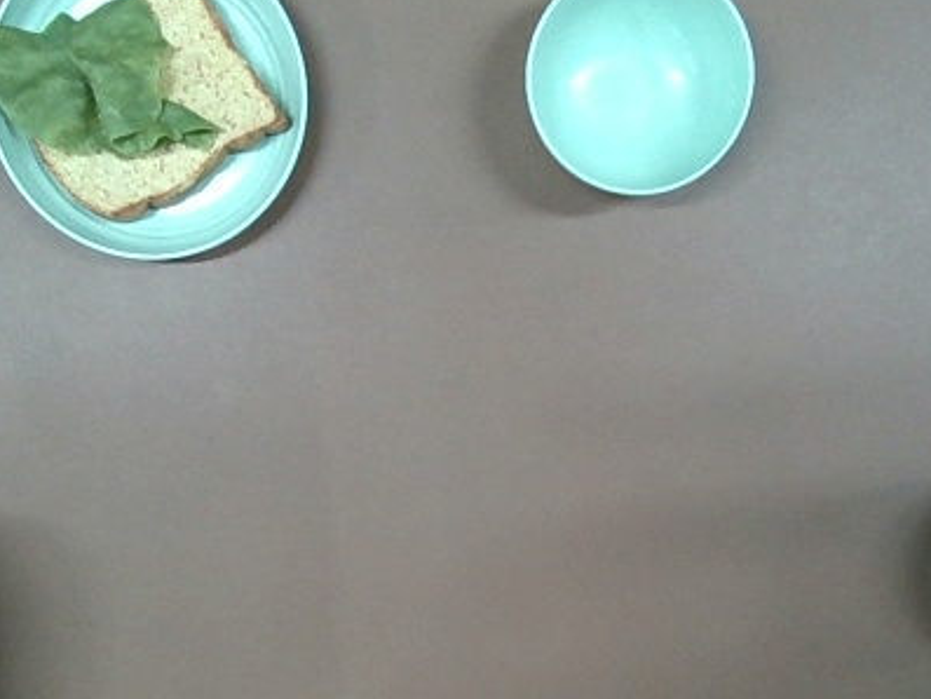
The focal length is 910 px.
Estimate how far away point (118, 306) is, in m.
0.598
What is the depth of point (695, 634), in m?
0.642
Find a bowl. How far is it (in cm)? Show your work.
Position in the image: (639, 57)
Edges: (526, 75), (753, 75)
Apparent size = 753 − 526 = 227 px
Actual size ≈ 13.4 cm
Distance from the camera = focal length × actual size ÷ apparent size = 910 × 13.4 ÷ 227 = 53.7 cm
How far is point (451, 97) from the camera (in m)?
0.581
